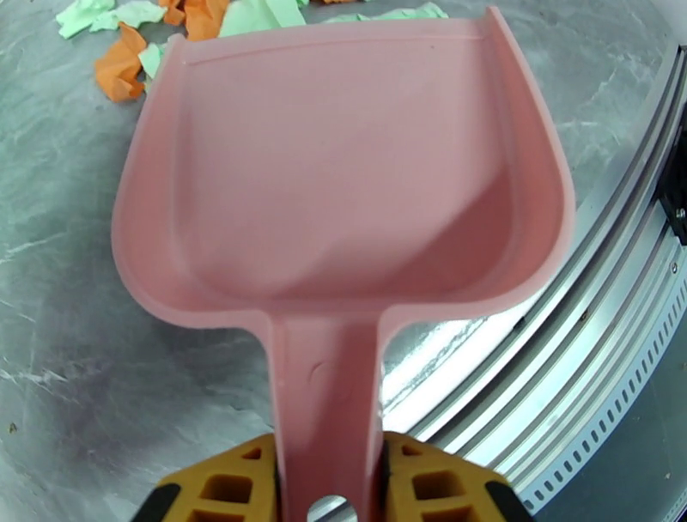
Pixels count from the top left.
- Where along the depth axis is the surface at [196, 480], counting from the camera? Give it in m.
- Roughly 0.066 m
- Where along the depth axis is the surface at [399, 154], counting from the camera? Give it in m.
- Roughly 0.115 m
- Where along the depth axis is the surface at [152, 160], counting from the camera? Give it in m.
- Roughly 0.108 m
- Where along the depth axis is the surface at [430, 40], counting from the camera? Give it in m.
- Roughly 0.117 m
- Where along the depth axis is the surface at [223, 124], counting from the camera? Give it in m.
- Roughly 0.122 m
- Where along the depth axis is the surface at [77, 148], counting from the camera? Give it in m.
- Roughly 0.196 m
